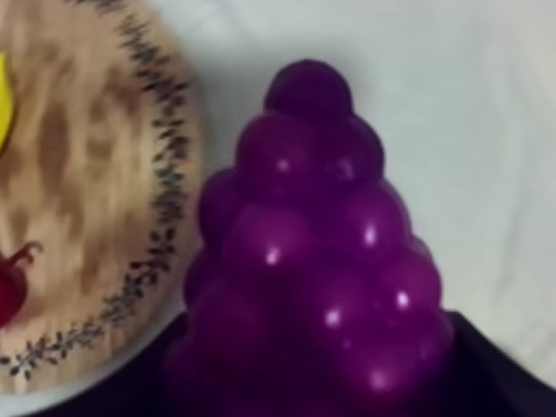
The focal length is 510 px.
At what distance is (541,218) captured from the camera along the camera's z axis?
37.7cm

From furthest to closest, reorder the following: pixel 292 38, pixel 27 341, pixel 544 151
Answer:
pixel 544 151, pixel 292 38, pixel 27 341

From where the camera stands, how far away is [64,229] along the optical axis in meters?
0.314

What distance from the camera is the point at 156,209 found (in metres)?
0.318

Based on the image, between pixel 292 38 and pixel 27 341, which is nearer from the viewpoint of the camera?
pixel 27 341

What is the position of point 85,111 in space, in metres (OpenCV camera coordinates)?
(-0.130, -0.065, 0.317)

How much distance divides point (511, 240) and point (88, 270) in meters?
0.315

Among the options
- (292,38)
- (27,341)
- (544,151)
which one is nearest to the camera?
(27,341)

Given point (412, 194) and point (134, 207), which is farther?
point (412, 194)

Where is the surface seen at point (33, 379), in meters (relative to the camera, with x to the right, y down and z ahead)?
(-0.168, 0.113, 0.298)

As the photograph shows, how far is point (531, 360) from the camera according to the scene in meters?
0.375

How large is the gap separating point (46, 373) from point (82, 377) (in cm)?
2.6

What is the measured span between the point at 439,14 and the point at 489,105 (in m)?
0.083

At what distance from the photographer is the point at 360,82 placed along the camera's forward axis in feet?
1.151

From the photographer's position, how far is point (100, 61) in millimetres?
317

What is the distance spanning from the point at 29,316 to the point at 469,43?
1.257 feet

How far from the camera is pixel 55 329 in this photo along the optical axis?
30.5 cm

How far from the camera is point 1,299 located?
0.273 metres

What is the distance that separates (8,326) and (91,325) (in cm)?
6.2

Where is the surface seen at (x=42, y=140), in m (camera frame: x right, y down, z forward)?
(-0.160, -0.045, 0.313)

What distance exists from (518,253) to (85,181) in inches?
13.01

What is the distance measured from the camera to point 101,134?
0.318 meters

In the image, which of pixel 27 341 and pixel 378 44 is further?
pixel 378 44
